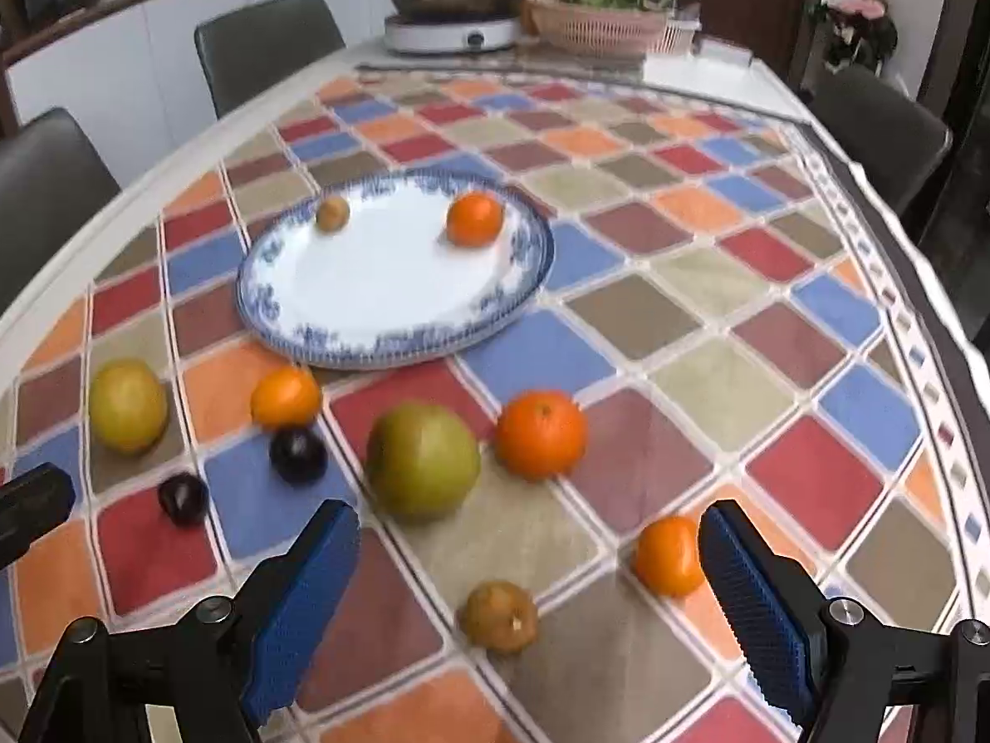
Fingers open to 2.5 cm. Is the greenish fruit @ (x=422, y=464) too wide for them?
yes

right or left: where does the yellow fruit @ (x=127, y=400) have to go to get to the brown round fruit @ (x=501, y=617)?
right

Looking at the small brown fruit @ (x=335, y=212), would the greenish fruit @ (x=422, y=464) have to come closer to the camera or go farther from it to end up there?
farther

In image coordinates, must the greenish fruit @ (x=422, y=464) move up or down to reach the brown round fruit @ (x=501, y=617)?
down

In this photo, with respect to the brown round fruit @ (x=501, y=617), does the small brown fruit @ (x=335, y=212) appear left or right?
left

